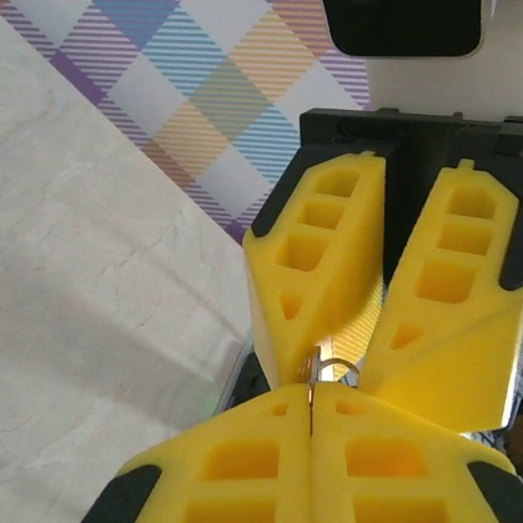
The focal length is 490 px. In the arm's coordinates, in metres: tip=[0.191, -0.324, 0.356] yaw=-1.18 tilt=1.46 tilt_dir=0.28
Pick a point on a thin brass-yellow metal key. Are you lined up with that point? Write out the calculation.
Thin brass-yellow metal key: at (312, 363)
Spot straight below the gripper: (311, 410)
Gap right in the image ~ -0.002 m
Gap up in the image ~ 0.008 m
Image right, in the arm's axes = (cos(yaw), sin(yaw)) = (cos(-1.18), sin(-1.18)) = (0.381, -0.925)
Image up, in the arm's axes = (-sin(yaw), cos(yaw)) = (0.925, 0.381)
Move = gap right * image right + gap up * image up = -0.002 * (0.381, -0.925) + 0.008 * (0.925, 0.381) = (0.007, 0.005) m
Target = tip + move = (0.191, -0.324) + (0.007, 0.005) = (0.198, -0.319) m
Distance to move = sqrt(0.007**2 + 0.005**2) = 0.009 m
Lined up (within 0.02 m)? 0.009 < 0.02, so yes
